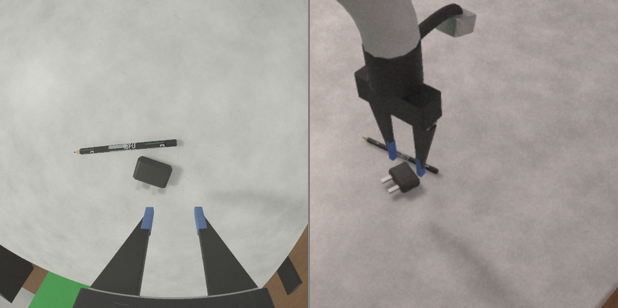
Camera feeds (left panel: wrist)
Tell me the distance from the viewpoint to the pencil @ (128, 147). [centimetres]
Around 21.5 centimetres
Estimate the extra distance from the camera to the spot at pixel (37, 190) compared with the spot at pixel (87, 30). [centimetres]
Around 9.2 centimetres
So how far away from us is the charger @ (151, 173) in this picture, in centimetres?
Around 21.4 centimetres
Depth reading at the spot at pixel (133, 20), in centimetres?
Around 17.2 centimetres
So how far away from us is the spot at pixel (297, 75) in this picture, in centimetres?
Around 16.3 centimetres
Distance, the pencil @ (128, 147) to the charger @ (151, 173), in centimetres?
Around 4.3 centimetres
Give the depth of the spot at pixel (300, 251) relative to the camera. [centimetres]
Around 138.2 centimetres
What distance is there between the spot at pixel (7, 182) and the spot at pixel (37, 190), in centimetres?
Around 9.4 centimetres
